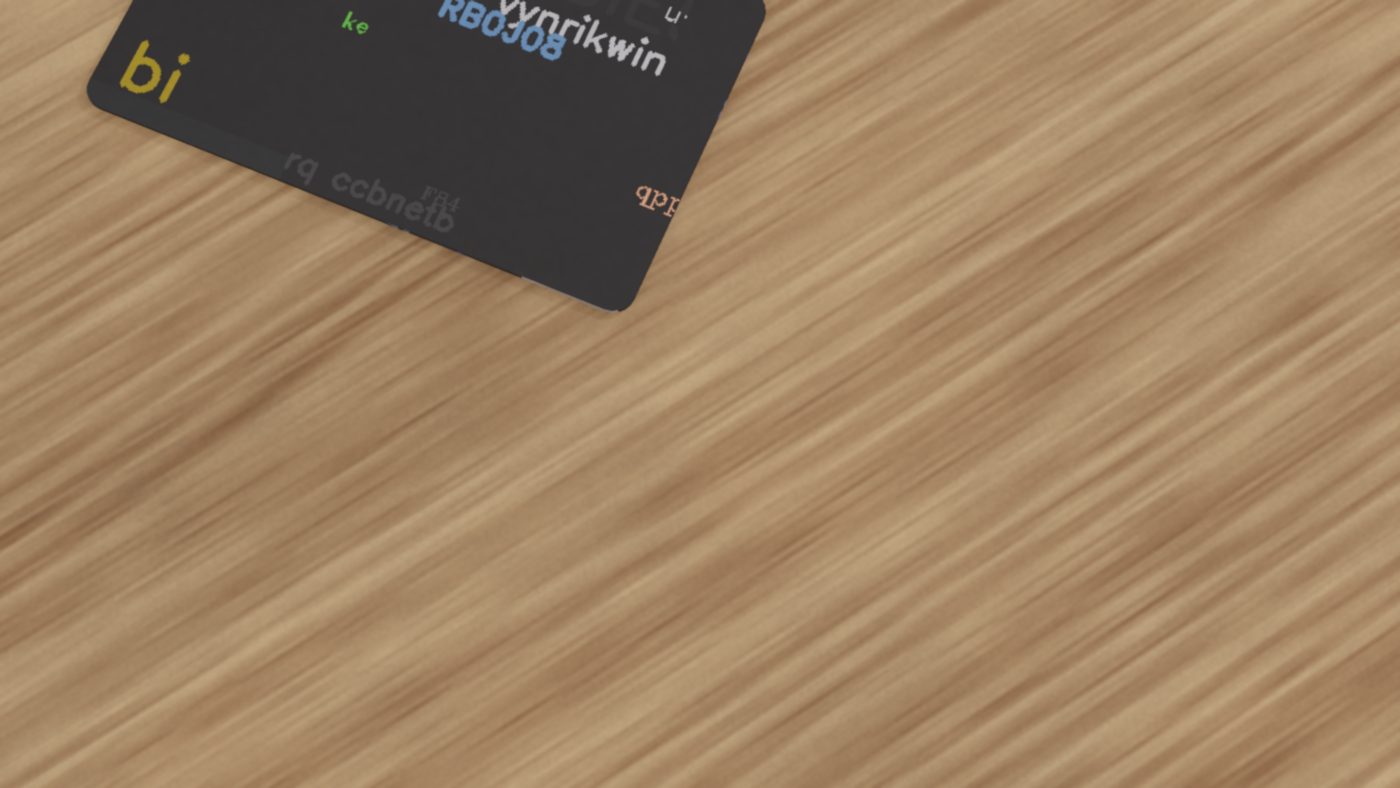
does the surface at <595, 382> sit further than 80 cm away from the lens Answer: no
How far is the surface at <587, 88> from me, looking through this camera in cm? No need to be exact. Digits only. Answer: 39
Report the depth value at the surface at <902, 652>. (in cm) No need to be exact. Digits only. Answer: 37
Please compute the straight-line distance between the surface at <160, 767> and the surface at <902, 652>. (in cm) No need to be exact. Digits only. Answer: 10
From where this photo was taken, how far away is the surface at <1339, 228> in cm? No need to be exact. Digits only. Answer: 39
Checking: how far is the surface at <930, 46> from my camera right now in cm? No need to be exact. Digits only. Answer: 39
